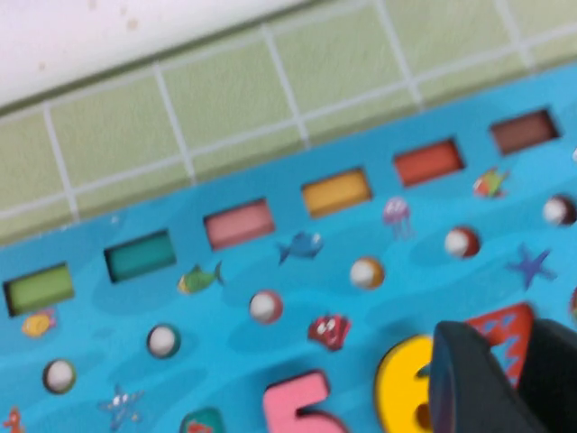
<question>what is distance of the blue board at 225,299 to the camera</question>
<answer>around 8.9 in</answer>
